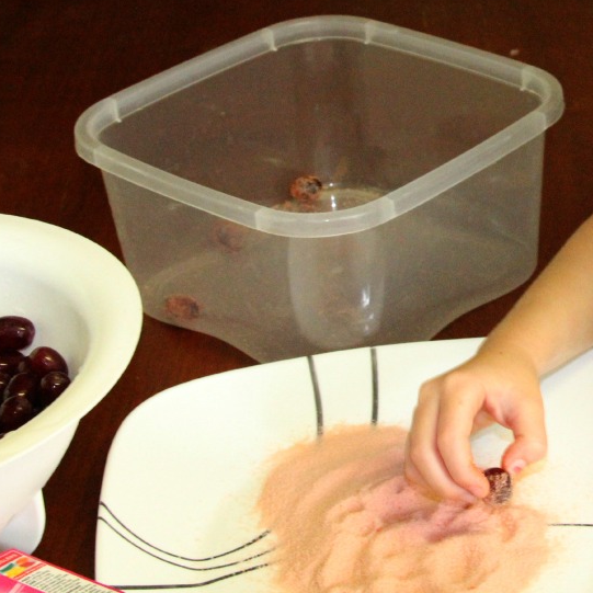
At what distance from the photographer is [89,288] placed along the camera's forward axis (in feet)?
1.98

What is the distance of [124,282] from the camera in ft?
1.94

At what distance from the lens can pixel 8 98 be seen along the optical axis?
1149mm

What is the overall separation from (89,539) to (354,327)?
0.84 feet

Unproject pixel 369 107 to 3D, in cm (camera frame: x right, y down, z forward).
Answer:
(7, -19, 101)

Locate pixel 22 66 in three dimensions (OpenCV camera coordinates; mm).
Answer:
(-325, -273, 1209)

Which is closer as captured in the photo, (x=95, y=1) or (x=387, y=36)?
(x=387, y=36)

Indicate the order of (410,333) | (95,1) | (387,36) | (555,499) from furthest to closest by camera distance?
(95,1)
(387,36)
(410,333)
(555,499)

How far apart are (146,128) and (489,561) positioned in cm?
51

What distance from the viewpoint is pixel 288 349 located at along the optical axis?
787 mm

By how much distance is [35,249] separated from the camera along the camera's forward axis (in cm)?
64

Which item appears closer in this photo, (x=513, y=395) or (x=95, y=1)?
(x=513, y=395)

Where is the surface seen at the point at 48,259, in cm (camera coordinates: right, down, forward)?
(-15, -2, 64)

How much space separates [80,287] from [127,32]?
71 centimetres

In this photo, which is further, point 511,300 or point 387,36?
point 387,36

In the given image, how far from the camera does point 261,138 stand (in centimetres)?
100

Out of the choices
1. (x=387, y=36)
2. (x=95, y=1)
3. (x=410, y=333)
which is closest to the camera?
(x=410, y=333)

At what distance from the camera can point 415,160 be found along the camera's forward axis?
98 centimetres

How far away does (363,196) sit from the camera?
101 cm

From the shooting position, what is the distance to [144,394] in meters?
0.75

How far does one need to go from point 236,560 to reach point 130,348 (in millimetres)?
154

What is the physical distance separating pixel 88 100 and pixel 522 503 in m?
0.71

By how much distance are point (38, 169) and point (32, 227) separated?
0.38 meters
